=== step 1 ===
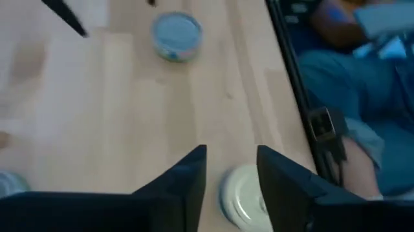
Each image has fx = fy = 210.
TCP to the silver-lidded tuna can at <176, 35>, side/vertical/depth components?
It's 0.067 meters to the left, 0.067 meters up and 0.285 meters forward.
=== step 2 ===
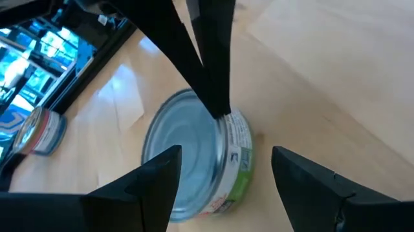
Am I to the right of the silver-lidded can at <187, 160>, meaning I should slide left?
Yes
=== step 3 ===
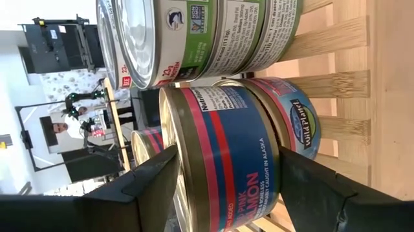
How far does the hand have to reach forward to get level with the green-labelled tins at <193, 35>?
About 0.007 meters, forward only.
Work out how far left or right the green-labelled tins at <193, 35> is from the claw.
From here, 0.017 meters to the left.
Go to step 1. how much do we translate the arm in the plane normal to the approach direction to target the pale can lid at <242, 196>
It needs 0.030 meters to the right and 0.117 meters down.
